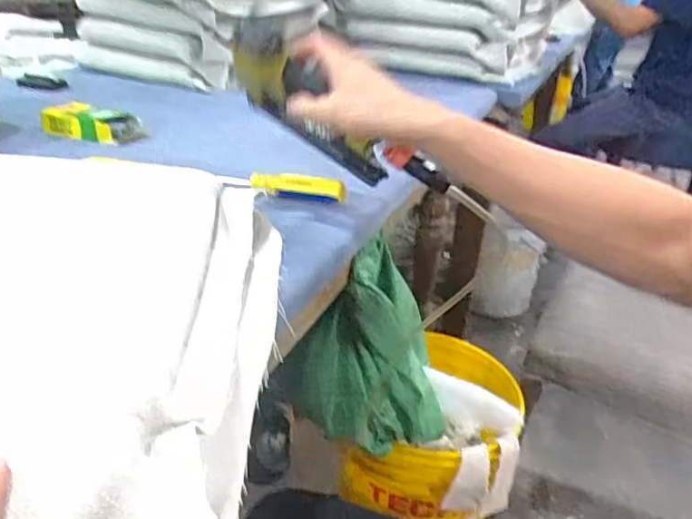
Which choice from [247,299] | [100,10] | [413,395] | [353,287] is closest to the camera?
[247,299]

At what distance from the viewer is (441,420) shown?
33.67 inches

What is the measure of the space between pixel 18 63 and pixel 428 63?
162.2cm

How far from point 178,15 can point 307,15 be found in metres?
0.40

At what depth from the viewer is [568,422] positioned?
4.770 ft

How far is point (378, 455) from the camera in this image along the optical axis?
2.817 ft

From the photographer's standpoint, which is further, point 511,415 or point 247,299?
point 511,415

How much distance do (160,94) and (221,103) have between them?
6.79 inches

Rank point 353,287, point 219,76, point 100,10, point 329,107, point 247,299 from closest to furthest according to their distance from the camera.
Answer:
point 247,299 → point 329,107 → point 353,287 → point 219,76 → point 100,10

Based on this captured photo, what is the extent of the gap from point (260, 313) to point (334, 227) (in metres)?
0.19

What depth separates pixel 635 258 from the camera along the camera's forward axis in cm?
46.5

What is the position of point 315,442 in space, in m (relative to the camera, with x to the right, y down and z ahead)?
(-0.063, 0.371, 1.144)

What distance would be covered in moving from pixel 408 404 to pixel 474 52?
0.97 metres

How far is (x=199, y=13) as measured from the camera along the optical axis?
113.4 centimetres

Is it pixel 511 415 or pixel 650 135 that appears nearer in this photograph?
pixel 511 415

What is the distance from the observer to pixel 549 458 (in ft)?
4.49

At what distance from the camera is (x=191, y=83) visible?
1.19m

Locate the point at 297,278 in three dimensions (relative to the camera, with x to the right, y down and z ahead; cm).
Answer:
(-4.4, 1.6, 49.6)

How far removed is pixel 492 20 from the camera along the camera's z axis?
1383 mm

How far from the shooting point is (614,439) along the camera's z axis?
1.42m

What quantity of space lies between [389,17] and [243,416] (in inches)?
53.70

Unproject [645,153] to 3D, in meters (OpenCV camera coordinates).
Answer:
(1.058, -0.375, 2.067)

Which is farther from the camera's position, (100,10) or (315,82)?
(100,10)
